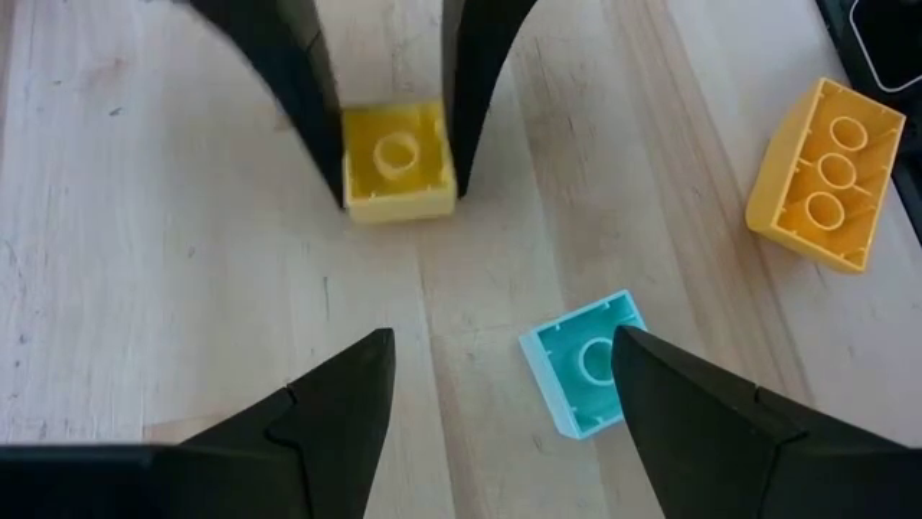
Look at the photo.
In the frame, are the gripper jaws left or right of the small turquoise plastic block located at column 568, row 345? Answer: Left
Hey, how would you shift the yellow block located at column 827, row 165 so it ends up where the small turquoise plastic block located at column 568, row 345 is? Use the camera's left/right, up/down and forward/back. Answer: Left by 9.4 centimetres, down by 5.7 centimetres, back by 2.5 centimetres
